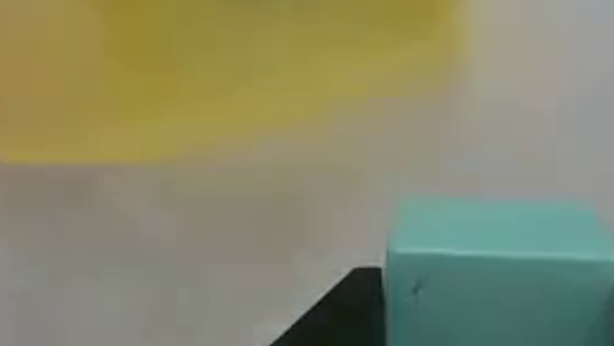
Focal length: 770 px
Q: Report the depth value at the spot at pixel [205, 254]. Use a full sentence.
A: The distance between the lens and the spot at pixel [205, 254] is 13.2 inches.
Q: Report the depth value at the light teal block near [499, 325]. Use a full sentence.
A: The distance between the lens and the light teal block near [499, 325] is 3.8 inches.
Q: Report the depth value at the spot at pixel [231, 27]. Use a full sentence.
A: The distance between the lens and the spot at pixel [231, 27] is 13.6 inches.
